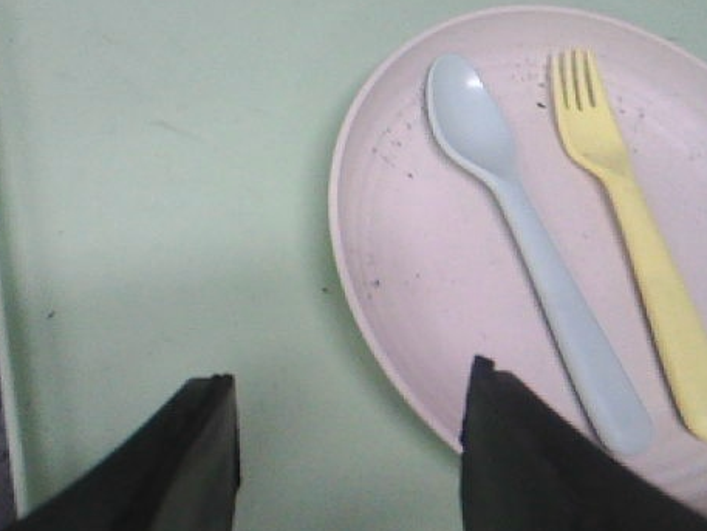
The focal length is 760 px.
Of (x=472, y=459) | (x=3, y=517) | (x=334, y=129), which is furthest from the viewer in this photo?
(x=334, y=129)

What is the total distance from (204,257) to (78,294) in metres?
0.04

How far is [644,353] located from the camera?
0.28 m

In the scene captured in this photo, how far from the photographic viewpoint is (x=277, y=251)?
0.26 meters

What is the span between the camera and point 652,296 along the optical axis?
27.7 cm

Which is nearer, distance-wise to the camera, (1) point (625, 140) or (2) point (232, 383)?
(2) point (232, 383)

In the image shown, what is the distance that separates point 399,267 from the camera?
0.863 feet

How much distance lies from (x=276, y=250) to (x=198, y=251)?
0.085 feet

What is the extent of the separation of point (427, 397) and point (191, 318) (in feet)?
0.26

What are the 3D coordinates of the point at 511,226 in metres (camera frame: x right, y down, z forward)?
(0.057, -0.014, 0.274)

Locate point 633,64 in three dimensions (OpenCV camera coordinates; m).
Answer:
(0.115, -0.082, 0.311)

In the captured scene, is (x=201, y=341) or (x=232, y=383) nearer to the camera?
(x=232, y=383)

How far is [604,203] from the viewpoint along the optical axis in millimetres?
300

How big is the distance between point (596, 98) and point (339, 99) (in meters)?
0.11

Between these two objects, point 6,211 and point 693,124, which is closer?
point 6,211

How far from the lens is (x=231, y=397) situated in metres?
0.11

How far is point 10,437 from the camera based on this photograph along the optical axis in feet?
0.67

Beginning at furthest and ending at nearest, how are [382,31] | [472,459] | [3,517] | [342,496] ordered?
[382,31], [342,496], [3,517], [472,459]

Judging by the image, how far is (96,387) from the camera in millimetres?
227

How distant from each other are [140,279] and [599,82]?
7.83 inches

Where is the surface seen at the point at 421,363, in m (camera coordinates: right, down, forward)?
(0.022, 0.031, 0.246)

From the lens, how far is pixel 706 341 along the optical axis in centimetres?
27.7

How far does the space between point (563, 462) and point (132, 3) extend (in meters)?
0.25
